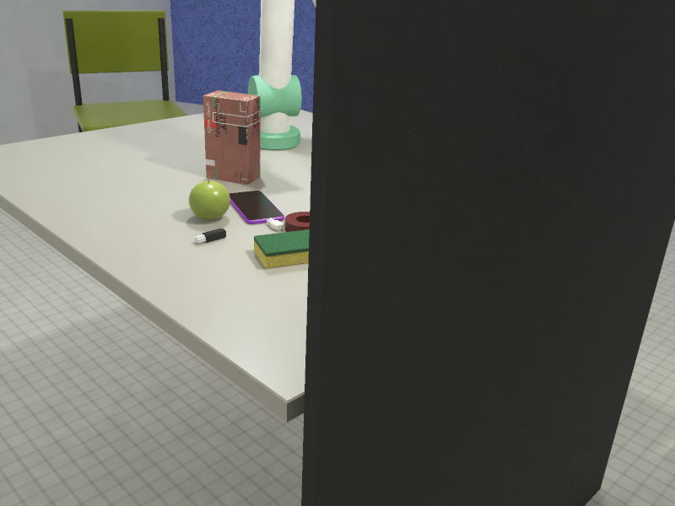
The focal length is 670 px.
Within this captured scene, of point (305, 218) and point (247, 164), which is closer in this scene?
point (305, 218)

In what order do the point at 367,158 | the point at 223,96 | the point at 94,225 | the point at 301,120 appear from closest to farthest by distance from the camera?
the point at 367,158, the point at 94,225, the point at 223,96, the point at 301,120

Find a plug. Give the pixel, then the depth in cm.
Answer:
(211, 235), 110.9 cm

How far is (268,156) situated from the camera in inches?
61.46

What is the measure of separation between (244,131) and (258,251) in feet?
1.201

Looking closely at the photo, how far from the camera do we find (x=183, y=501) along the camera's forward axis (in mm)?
1521

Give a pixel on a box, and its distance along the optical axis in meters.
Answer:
[232, 137], 1.344 meters

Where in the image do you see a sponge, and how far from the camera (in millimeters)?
(283, 248), 1039 millimeters

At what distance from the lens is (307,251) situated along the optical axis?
1048 mm

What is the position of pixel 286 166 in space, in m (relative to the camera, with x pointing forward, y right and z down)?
(1.498, -0.114, -0.193)

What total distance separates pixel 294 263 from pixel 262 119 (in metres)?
0.664

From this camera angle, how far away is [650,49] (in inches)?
38.14

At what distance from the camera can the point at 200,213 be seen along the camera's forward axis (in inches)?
46.12

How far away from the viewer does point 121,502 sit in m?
1.511

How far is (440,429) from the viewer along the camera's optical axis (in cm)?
89.6

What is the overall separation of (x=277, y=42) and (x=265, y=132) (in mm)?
215

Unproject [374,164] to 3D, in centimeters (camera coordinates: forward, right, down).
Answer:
(61.8, 3.4, -8.1)

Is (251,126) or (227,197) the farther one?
(251,126)

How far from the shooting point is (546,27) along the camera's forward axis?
74.9 centimetres

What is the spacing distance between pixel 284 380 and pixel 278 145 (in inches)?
36.29

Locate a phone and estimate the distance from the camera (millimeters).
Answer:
(255, 207), 1244 millimeters
